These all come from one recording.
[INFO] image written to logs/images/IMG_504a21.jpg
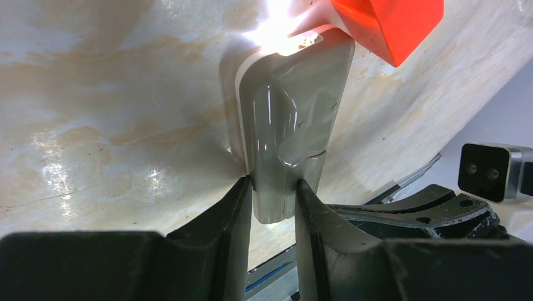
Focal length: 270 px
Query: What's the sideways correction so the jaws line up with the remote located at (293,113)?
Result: Right: 0.8 cm
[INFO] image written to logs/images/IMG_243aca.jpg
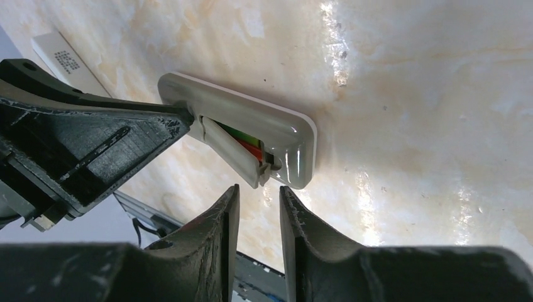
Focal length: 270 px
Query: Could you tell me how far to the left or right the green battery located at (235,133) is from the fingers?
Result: Left: 1.5 cm
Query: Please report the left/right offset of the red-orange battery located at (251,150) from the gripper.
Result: Left: 0.5 cm
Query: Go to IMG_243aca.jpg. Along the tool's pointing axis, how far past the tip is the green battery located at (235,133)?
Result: 4.0 cm
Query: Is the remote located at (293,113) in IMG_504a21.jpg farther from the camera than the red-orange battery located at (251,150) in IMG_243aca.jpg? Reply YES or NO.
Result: NO
